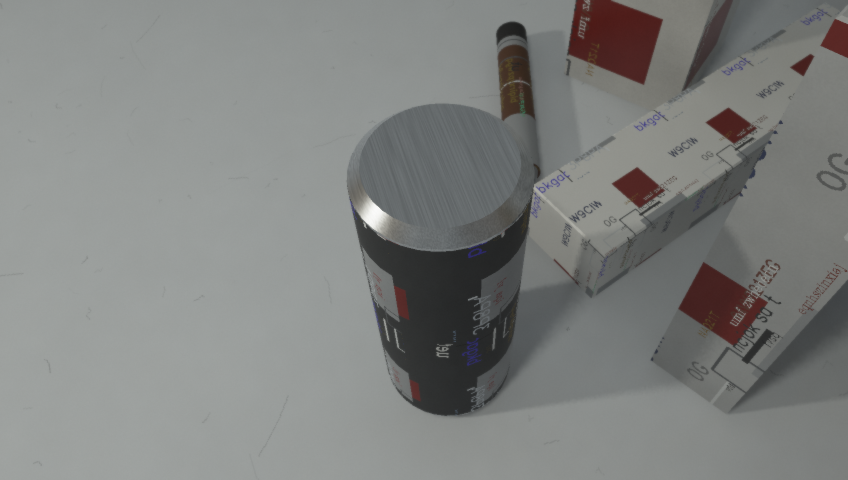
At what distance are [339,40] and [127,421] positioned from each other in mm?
249

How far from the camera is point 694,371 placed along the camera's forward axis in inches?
11.04

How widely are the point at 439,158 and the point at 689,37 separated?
0.200m

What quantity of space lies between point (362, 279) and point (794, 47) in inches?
9.67

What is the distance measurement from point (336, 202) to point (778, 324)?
0.692ft

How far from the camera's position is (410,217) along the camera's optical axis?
0.183 meters

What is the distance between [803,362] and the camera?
0.971 ft

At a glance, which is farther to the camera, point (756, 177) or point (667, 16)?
point (667, 16)

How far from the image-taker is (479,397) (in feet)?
0.907

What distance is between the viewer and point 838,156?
0.172 meters

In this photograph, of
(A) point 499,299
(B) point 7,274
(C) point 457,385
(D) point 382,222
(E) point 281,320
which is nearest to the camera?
(D) point 382,222

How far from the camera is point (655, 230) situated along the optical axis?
0.304 m

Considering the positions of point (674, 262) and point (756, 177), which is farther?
point (674, 262)

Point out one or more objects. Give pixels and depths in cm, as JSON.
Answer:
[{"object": "marker", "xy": [517, 86], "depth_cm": 37.1}]

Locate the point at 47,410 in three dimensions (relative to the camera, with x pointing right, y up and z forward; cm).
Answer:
(-16.3, -7.4, 30.0)

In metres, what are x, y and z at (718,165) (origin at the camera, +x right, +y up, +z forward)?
(0.132, 0.033, 0.310)

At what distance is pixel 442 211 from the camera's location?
183 millimetres

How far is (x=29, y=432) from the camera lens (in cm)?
29.5
